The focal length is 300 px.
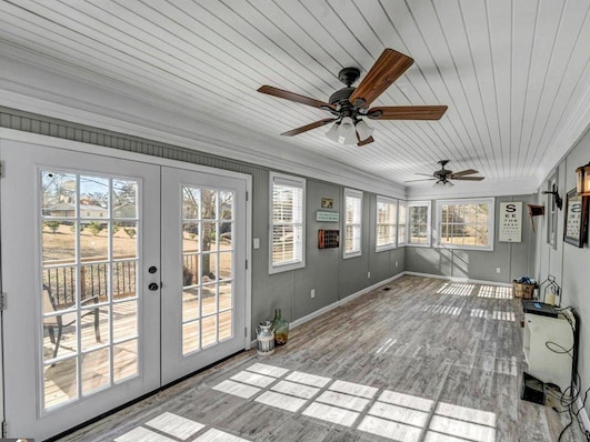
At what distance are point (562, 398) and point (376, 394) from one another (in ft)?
5.37

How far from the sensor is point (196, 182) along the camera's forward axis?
307cm

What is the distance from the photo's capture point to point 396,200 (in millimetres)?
7703

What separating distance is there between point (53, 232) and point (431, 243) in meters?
7.88

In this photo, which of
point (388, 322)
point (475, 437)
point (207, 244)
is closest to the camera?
point (475, 437)

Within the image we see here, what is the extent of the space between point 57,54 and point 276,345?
3349 millimetres

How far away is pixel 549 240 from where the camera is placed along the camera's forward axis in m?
4.23

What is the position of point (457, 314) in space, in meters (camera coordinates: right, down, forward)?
(2.73, 1.58, 4.83)

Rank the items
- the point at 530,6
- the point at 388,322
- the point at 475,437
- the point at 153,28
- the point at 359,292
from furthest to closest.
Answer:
the point at 359,292 > the point at 388,322 > the point at 475,437 > the point at 153,28 > the point at 530,6

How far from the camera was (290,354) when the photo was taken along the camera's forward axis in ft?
11.5

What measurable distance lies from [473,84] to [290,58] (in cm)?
140

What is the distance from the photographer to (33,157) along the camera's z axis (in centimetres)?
213

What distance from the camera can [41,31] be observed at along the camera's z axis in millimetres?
1790

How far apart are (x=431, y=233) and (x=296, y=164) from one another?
5.32m

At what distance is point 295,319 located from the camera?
4.42 meters

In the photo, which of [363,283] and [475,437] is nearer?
[475,437]

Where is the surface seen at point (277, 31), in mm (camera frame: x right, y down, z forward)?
(-88, -1029, 1671)

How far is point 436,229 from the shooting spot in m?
7.85

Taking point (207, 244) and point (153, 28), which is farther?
point (207, 244)

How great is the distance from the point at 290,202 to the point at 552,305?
333 centimetres

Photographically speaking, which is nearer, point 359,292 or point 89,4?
point 89,4

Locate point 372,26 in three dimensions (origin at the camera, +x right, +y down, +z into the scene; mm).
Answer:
(417, -1028, 1580)

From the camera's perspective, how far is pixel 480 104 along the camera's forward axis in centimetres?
256
